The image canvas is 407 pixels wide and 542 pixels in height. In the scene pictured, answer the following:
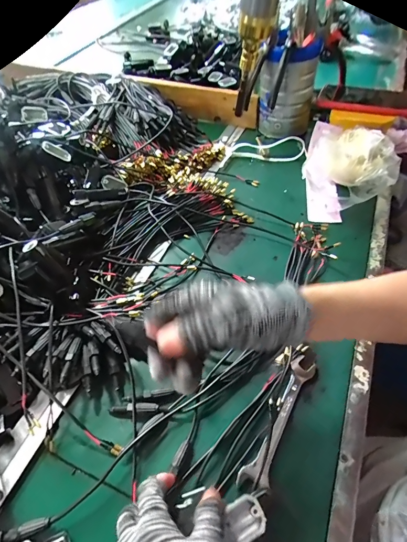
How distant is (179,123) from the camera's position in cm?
58.6

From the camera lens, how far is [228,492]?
0.278 m

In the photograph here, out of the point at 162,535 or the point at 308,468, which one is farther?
the point at 308,468

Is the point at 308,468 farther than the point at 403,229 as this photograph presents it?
No

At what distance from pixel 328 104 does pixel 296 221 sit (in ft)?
0.892

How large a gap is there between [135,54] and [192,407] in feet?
3.684

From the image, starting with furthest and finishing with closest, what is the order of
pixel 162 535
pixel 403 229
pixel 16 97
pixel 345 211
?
pixel 403 229, pixel 16 97, pixel 345 211, pixel 162 535

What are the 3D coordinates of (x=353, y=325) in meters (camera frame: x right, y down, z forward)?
(0.128, 0.046, 0.267)

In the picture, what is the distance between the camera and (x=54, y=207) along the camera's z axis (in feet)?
1.453

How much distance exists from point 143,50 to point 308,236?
941mm

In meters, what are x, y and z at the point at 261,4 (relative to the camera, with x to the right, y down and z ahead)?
(0.063, -0.289, 0.341)

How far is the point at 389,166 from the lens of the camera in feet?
1.545

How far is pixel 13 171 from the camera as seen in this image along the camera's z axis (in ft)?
1.371

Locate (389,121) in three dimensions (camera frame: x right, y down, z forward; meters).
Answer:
(0.325, -0.261, 0.548)

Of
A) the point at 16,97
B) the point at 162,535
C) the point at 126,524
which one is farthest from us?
the point at 16,97

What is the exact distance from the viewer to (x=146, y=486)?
245mm

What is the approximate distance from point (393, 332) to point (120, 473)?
0.933ft

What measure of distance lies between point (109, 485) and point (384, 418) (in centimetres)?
39.7

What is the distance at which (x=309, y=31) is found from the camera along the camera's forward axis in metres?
0.549

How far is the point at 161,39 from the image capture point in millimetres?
1037

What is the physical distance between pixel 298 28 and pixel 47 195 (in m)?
0.532

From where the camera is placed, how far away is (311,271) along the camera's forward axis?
420 mm
